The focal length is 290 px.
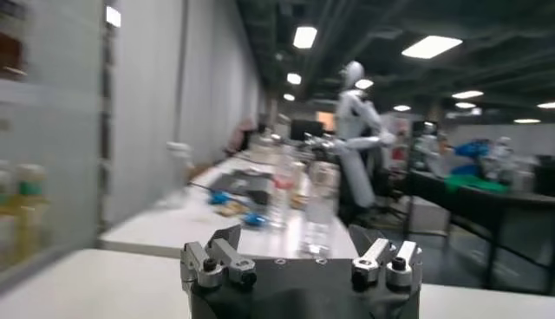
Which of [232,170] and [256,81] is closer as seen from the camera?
[232,170]

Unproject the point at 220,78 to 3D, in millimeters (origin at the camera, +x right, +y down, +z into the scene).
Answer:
(-888, -1332, 4447)

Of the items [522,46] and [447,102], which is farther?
[447,102]

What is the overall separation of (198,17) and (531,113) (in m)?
6.68

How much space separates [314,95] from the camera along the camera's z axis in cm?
666.0

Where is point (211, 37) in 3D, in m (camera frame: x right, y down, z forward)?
(-0.891, -1.690, 3.811)

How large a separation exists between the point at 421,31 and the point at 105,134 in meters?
6.22

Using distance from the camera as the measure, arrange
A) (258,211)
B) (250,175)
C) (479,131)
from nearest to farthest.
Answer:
(258,211) < (250,175) < (479,131)

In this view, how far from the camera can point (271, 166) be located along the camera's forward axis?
2129 millimetres

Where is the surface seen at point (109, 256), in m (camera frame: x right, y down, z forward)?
(-0.315, 0.172, 0.532)

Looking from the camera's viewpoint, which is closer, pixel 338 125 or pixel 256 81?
pixel 338 125

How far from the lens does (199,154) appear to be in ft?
12.44

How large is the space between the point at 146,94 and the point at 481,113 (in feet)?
22.30

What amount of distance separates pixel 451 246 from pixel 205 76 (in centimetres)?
350.7

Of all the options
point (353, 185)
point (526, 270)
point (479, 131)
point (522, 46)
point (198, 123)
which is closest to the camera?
point (353, 185)

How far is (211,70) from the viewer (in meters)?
3.96

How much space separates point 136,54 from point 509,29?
606.4 cm

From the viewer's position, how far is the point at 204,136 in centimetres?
391.5

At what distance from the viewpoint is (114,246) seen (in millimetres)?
597

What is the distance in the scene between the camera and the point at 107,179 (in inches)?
26.26

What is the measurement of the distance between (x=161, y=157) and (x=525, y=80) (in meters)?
7.14

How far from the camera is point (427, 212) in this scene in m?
4.05

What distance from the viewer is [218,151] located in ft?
15.65
